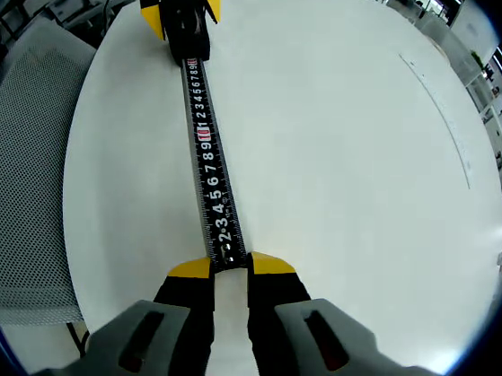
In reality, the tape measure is 2.3 cm wide.
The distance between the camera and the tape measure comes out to 12.1 cm.
